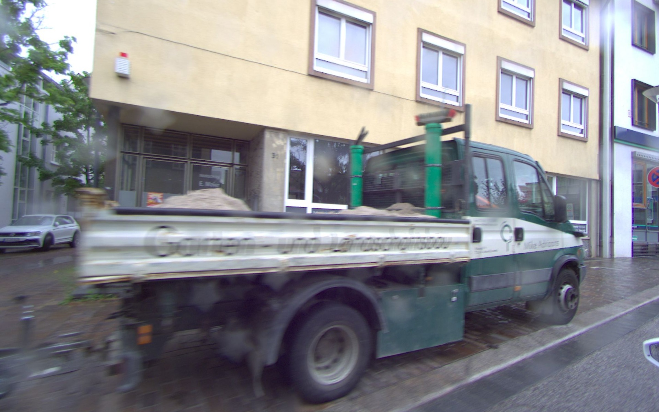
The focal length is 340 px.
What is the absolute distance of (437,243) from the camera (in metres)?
3.17

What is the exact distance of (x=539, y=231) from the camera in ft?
14.3

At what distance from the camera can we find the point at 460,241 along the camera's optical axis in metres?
3.35

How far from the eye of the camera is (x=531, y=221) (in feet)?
13.9

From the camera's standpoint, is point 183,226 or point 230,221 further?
point 230,221

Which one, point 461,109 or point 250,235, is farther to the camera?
point 461,109

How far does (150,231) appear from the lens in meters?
1.93

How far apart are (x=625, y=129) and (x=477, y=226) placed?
14.1 meters

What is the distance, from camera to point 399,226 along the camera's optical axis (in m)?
2.93

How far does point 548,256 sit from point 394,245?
9.23ft

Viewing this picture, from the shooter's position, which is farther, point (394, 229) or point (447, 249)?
point (447, 249)

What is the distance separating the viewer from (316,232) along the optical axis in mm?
2478

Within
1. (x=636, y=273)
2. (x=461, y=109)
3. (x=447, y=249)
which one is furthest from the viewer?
(x=636, y=273)

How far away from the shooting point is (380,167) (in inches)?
182

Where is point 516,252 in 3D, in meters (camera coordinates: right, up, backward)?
(2.18, -0.50, -3.98)

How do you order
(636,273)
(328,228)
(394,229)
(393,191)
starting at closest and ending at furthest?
1. (328,228)
2. (394,229)
3. (393,191)
4. (636,273)

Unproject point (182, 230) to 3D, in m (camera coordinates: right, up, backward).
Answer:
(-0.87, -0.13, -1.97)

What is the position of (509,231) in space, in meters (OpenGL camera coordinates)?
(2.08, -0.26, -3.98)

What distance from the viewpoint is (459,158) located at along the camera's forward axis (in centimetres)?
344

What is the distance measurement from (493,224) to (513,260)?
1.94 feet

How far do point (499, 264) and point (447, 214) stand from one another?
1.00 m

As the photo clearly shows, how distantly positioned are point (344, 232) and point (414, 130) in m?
1.81

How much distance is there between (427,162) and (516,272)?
1777 millimetres
